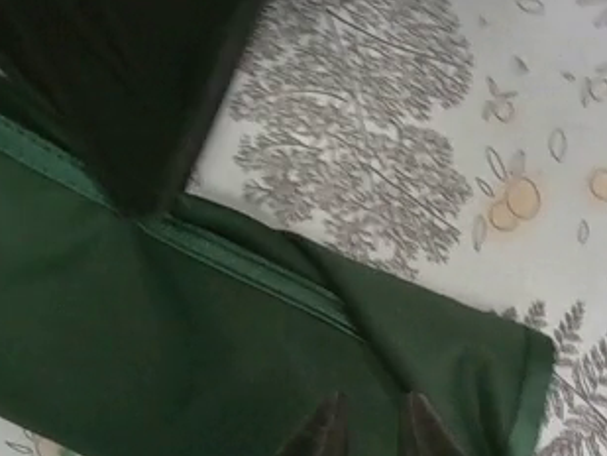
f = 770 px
Prompt: What's the z-distance of pixel (x=446, y=179) from the camera?
Options: 8.4 inches | 12.6 inches | 19.0 inches
Response: 8.4 inches

Prompt: Checking: how far is pixel (x=75, y=362) from my camera right now?
Options: 3.7 inches | 0.8 inches | 1.7 inches | 7.8 inches
Response: 7.8 inches

Prompt: Pixel (x=490, y=107) is how far from the camera?
Options: 8.4 inches | 17.7 inches
Response: 8.4 inches

Prompt: Does pixel (x=226, y=65) fall at a range of less than 4.3 inches from the camera?
Options: No | Yes
Response: No

Prompt: distance camera pixel (x=505, y=150)
Options: 17.0 inches | 69.4 inches | 8.4 inches | 34.3 inches
Response: 8.4 inches

Prompt: How far is pixel (x=437, y=429) from me, looking through this camera?
Options: 32.1 inches | 8.8 inches | 16.8 inches | 4.6 inches
Response: 4.6 inches

Prompt: i need the depth for pixel (x=244, y=91)
Options: 14.1 inches | 23.8 inches | 8.3 inches
Response: 8.3 inches

Prompt: What's the spatial distance between pixel (x=505, y=150) and pixel (x=75, y=362)?
Options: 5.0 inches | 22.2 inches | 10.5 inches | 46.7 inches
Response: 5.0 inches

